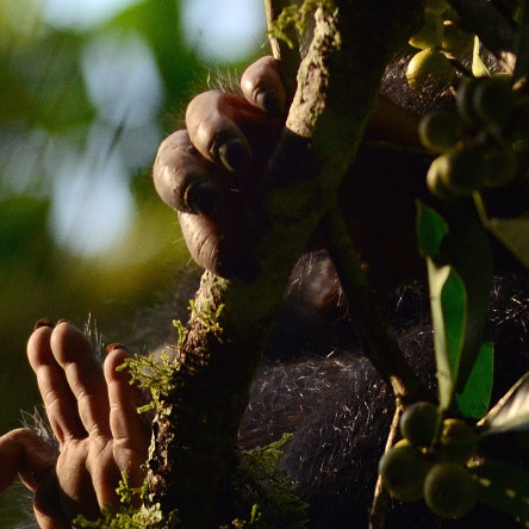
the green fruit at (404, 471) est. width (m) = 0.021
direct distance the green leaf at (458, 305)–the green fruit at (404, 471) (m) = 0.066
